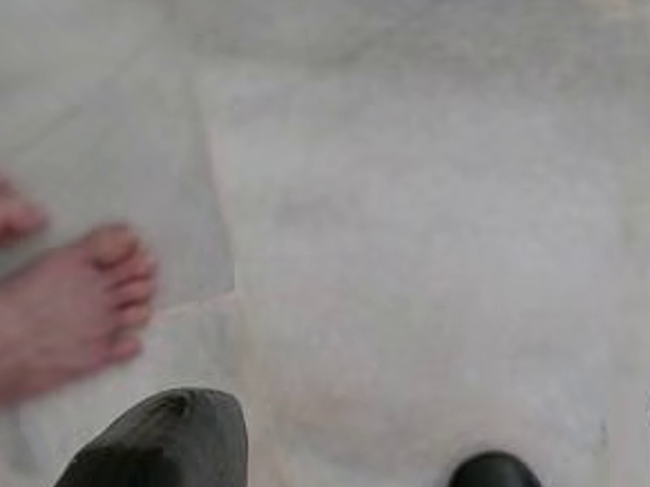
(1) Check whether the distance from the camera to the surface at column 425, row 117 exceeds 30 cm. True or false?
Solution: True.
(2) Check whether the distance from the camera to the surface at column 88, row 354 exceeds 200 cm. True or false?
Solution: False.
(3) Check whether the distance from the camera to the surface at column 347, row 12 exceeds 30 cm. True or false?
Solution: True.
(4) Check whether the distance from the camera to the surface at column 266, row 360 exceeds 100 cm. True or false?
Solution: False.
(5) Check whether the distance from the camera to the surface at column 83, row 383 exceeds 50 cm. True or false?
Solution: True.
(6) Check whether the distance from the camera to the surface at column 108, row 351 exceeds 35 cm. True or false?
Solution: True.
